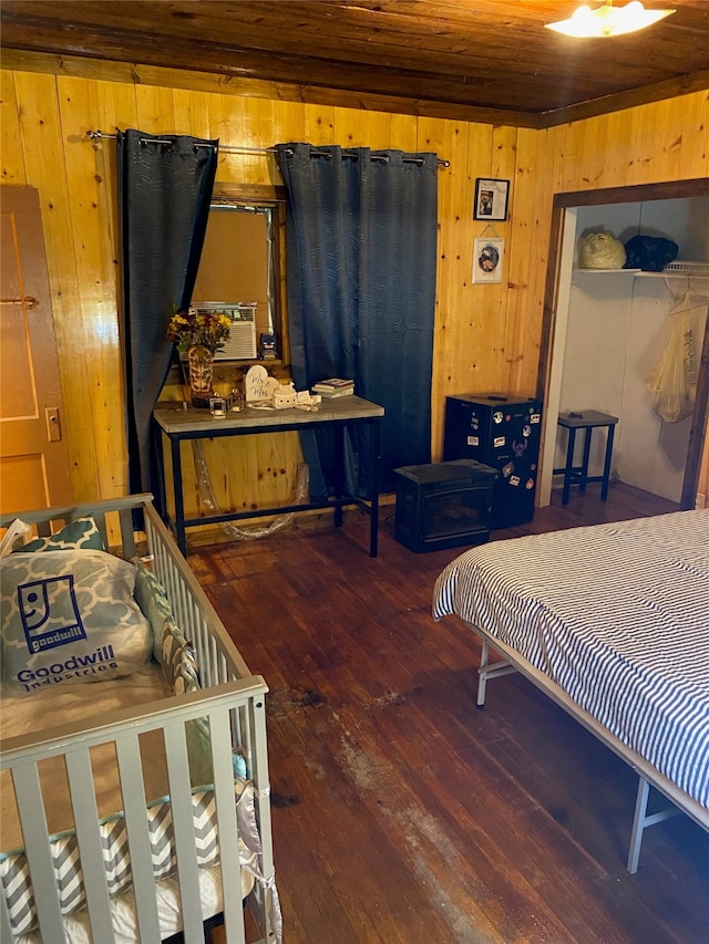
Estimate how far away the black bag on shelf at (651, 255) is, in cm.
461.3
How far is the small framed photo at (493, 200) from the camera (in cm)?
438.3
